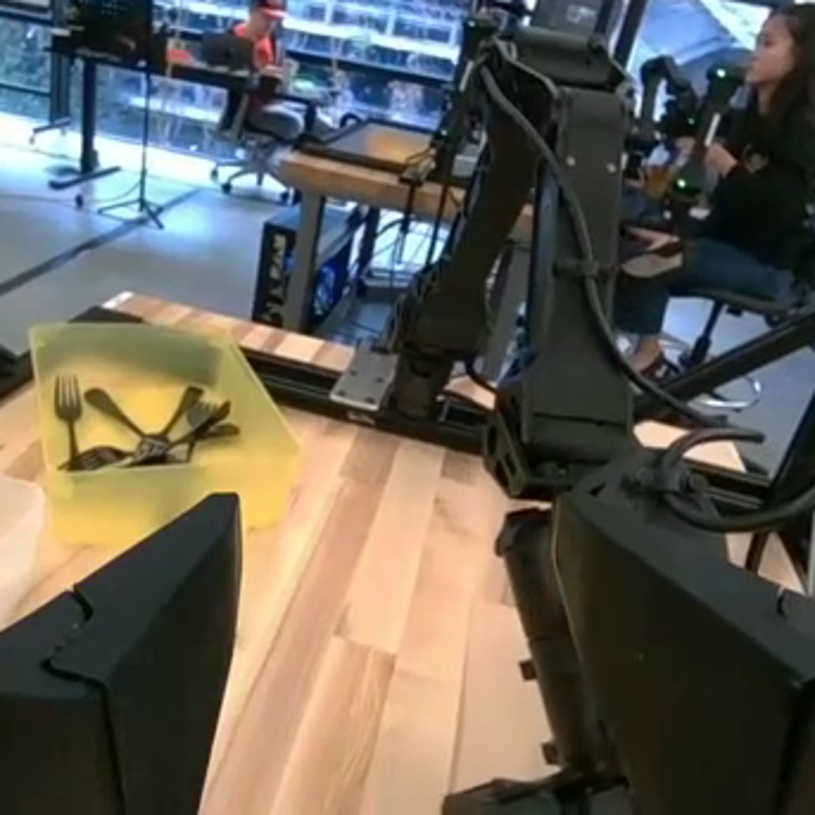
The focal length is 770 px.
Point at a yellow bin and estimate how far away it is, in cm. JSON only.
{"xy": [139, 362], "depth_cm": 76.0}
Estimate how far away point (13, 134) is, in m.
4.662
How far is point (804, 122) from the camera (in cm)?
216.8
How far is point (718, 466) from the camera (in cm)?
77.3
